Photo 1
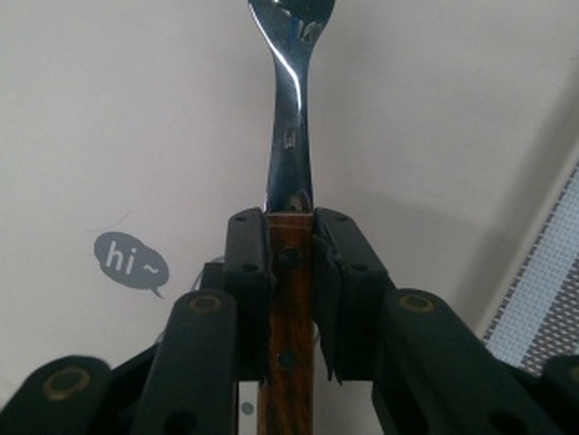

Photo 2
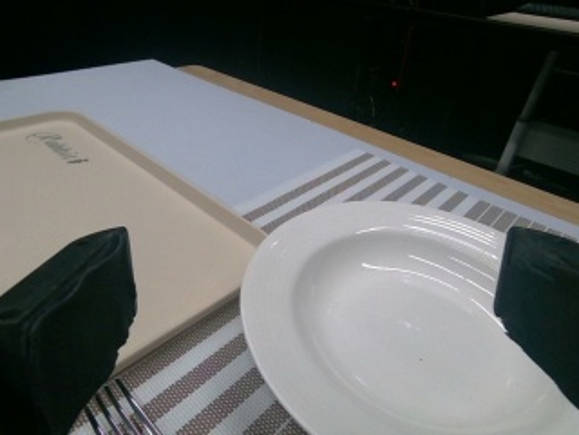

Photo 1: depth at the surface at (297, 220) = 0.09 m.
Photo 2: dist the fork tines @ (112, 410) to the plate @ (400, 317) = 0.17 m.
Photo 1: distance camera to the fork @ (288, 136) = 0.09 m.
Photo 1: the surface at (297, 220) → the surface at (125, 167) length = 0.09 m.
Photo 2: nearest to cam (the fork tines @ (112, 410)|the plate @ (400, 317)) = The fork tines.
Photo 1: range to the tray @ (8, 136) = 0.15 m.
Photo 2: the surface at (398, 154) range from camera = 0.50 m.
